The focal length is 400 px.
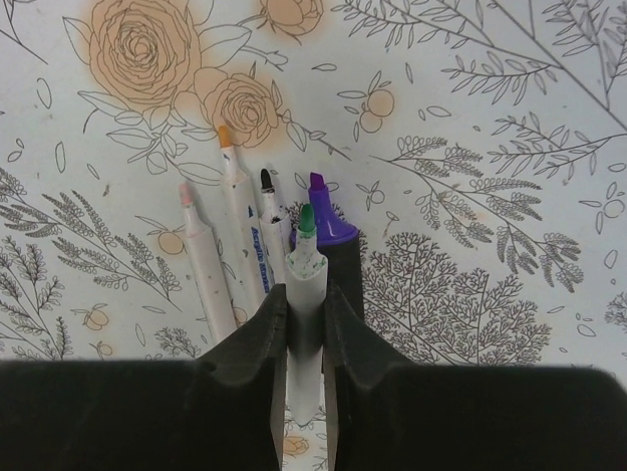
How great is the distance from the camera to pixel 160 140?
6.11 inches

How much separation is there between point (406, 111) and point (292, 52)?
0.047m

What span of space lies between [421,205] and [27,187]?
6.55 inches

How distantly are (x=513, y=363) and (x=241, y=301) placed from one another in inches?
5.47

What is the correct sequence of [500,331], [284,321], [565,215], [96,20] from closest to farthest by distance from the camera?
[284,321] → [96,20] → [565,215] → [500,331]

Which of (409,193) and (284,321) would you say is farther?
(409,193)

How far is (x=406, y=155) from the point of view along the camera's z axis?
0.155 m

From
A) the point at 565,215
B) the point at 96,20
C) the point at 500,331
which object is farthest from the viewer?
the point at 500,331

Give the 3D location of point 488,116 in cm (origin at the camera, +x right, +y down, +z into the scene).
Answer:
(6.5, -4.4, 14.8)

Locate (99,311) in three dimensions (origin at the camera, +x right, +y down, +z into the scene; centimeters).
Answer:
(-10.5, 3.7, 19.1)

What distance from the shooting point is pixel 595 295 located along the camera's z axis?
0.178 metres

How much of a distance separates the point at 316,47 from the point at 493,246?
109 millimetres

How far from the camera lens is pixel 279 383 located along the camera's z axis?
0.089 m

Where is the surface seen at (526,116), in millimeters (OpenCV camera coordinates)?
(79, -44, 147)

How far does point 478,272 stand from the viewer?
17.5 cm

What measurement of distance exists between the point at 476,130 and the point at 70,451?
0.155 m

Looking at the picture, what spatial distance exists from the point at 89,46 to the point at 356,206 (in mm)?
116

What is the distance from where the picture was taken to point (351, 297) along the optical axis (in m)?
0.167

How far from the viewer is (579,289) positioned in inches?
6.98

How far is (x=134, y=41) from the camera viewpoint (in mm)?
141

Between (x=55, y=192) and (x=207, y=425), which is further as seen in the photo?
(x=55, y=192)

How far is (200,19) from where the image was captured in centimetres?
13.7

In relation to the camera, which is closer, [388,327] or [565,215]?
[565,215]
